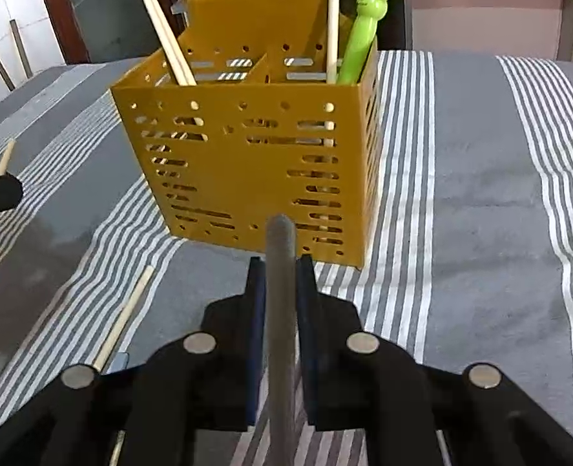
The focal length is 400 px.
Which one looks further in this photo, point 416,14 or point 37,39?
point 37,39

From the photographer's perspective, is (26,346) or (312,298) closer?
(312,298)

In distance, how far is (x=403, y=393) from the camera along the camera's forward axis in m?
0.067

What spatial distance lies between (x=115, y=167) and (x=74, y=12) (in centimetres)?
159.0

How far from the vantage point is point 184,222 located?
28.7 centimetres

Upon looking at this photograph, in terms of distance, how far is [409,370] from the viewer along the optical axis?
0.073 meters

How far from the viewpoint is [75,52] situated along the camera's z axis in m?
1.553

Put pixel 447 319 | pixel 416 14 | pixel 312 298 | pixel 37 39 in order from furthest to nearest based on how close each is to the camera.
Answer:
pixel 37 39 → pixel 416 14 → pixel 447 319 → pixel 312 298

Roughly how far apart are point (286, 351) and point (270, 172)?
0.130 meters

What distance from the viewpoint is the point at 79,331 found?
248mm

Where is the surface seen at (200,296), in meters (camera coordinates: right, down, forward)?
(-0.057, 0.043, 0.260)

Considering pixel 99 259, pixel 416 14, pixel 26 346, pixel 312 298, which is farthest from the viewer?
pixel 416 14

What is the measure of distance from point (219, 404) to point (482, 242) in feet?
0.761

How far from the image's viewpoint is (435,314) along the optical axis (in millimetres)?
223

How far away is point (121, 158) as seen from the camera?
15.23 inches

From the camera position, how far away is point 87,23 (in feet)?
4.792

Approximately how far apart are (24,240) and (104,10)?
157.3cm

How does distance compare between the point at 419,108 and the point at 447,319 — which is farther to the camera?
the point at 419,108

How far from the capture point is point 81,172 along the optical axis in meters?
0.381

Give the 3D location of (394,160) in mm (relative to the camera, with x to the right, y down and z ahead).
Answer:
(92, -60, 327)

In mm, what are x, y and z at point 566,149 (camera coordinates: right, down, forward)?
(258, -64, 294)

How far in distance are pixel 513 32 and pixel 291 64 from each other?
1087 mm

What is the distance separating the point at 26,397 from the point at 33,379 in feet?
0.048
